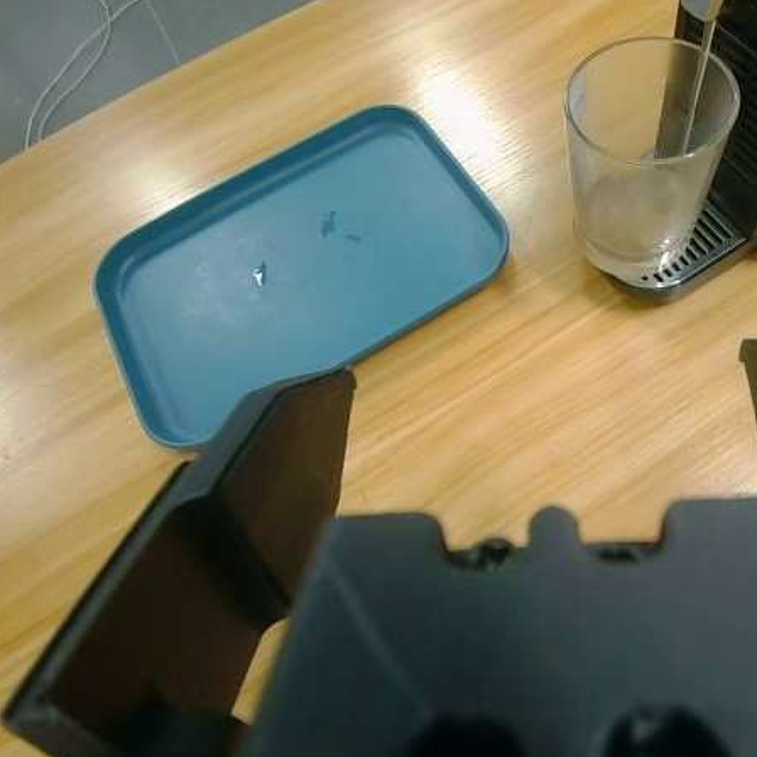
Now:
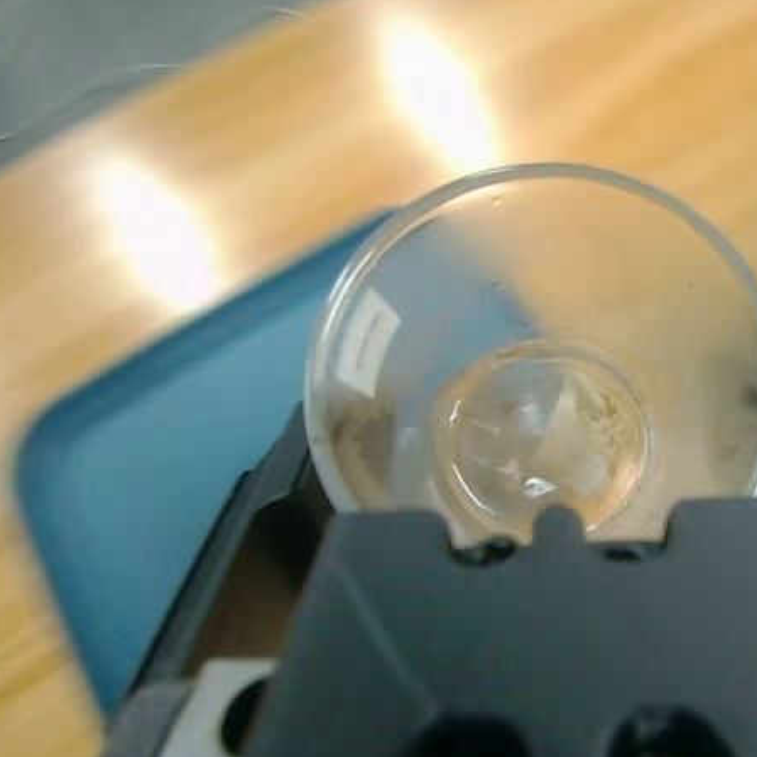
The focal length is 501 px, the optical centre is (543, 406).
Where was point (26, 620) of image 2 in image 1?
[106, 373]
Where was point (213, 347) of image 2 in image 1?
[245, 202]
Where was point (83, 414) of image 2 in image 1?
[155, 245]
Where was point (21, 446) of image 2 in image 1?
[111, 264]
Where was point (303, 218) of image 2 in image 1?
[310, 121]
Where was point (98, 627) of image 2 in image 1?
[158, 372]
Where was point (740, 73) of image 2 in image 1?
[634, 13]
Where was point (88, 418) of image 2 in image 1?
[158, 248]
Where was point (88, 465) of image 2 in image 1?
[157, 276]
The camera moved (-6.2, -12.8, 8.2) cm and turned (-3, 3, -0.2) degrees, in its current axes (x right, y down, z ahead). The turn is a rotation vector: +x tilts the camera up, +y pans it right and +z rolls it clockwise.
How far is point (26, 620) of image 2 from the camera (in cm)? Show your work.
Match in image 1: (106, 373)
Lens distortion: too large to triangulate
Estimated depth ≈ 20.7 cm
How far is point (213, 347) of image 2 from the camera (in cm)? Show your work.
Match in image 1: (245, 202)
Lens distortion: small
Without the rotation = (245, 202) rotated by (3, -3, 0.2) degrees = (201, 162)
Parallax in y = 162 - 347 = -185 px
Pixels from centre = 162 - 406 = -244 px
Depth = (focal length · move down - pixels from centre · move ahead) / parallax = (501 · (-12.8) - (-244) · 8.2) / (-185) = (-6412.8 - (-2000.8)) / (-185) = -4412 / (-185) = 23.8 cm
